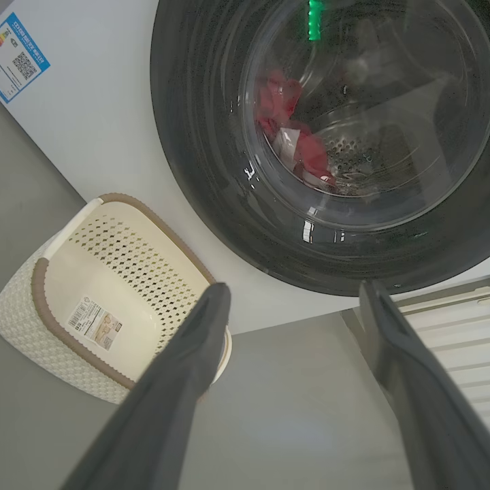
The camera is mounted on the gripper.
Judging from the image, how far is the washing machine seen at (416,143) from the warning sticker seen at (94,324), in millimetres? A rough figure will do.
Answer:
532
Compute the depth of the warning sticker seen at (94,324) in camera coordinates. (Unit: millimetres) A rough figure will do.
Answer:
494
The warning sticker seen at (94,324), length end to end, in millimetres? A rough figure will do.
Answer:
73
